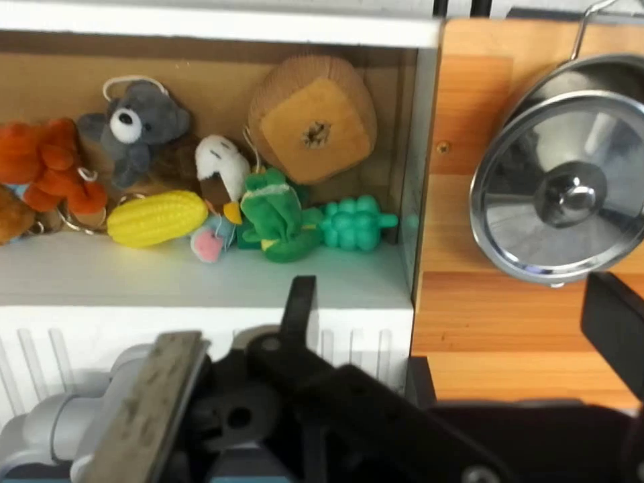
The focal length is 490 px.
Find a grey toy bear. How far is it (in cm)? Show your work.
Location: (145, 121)
Edges: (105, 151), (176, 104)
Size in the image = sqrt((176 - 105)^2 + (151 - 104)^2) = 85 px
Actual size ≈ 5.4 cm
Depth = focal length * actual size / size in the image = 490 * 5.4 / 85 = 31.1 cm
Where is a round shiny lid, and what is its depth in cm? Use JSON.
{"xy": [569, 193], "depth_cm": 25.3}
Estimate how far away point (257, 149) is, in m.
0.309
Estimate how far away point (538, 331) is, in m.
0.322
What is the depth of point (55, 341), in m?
0.304
